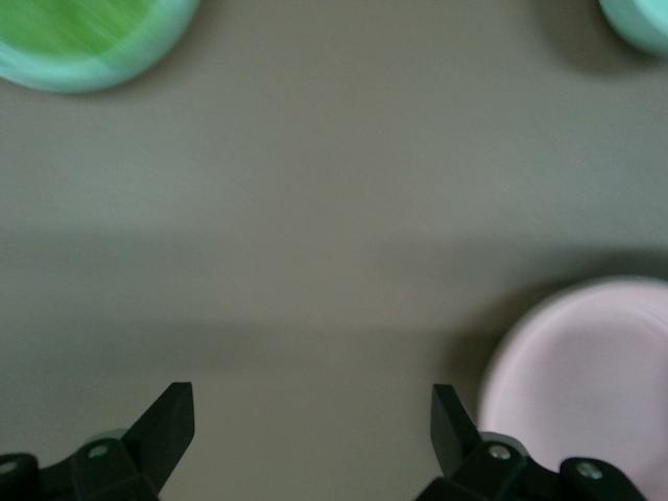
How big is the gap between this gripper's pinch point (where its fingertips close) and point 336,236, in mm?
151

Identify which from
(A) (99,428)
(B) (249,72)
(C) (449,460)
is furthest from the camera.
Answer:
(A) (99,428)

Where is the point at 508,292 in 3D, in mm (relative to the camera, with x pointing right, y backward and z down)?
(127, -299, 28)

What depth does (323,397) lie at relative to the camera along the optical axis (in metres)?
0.30

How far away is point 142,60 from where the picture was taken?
27.5 centimetres

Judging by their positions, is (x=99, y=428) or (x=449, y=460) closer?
(x=449, y=460)

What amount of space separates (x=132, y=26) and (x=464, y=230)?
26.6 cm

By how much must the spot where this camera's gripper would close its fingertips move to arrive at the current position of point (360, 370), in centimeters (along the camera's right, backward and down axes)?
(2.8, -13.9, 2.4)

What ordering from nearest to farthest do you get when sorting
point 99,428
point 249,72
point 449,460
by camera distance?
1. point 449,460
2. point 249,72
3. point 99,428

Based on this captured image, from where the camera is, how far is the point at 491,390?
280 millimetres

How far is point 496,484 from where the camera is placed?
0.298ft

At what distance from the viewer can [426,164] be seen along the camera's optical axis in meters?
0.29

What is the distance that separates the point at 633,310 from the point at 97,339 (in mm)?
386

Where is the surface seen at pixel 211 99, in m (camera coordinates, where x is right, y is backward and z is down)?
(-0.089, -0.285, -0.110)

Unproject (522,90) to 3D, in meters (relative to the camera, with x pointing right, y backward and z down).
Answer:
(0.132, -0.287, -0.118)

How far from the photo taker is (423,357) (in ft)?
0.99

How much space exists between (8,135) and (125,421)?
8.83 inches

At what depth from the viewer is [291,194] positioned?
29.1cm

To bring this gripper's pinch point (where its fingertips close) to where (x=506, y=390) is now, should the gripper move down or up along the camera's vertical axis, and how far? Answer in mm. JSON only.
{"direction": "down", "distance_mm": 34}

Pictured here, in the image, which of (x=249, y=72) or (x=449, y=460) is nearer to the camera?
(x=449, y=460)

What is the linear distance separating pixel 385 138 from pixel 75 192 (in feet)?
0.74

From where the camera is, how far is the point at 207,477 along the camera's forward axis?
30.9cm

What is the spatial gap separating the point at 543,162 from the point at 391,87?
0.12 meters

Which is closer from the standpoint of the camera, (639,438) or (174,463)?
(174,463)

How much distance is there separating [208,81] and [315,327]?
0.19 metres

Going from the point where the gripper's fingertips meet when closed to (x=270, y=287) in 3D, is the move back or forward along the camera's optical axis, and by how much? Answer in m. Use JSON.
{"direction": "forward", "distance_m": 0.133}

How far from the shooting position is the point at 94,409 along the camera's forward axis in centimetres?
30.2
